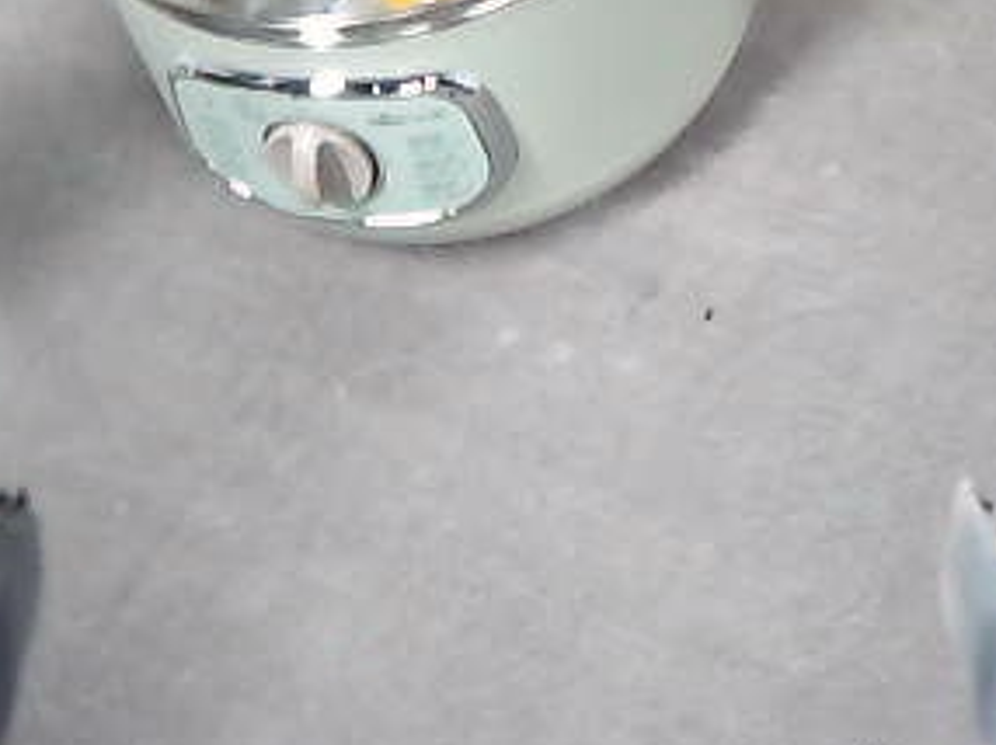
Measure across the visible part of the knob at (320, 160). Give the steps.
True size ≈ 3.8 cm
Edges: (283, 123), (359, 199)
Size in the image = √((359 − 283)² + (199 − 123)²) = 107 px
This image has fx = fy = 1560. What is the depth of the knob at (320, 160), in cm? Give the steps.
Distance from the camera = focal length × true size ÷ size in the image = 1560 × 3.8 ÷ 107 = 55.4 cm
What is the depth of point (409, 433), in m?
0.562
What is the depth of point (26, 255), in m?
0.640
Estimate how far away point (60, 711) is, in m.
0.529
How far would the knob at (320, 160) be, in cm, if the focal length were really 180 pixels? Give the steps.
Distance from the camera = focal length × true size ÷ size in the image = 180 × 3.8 ÷ 107 = 6.4 cm
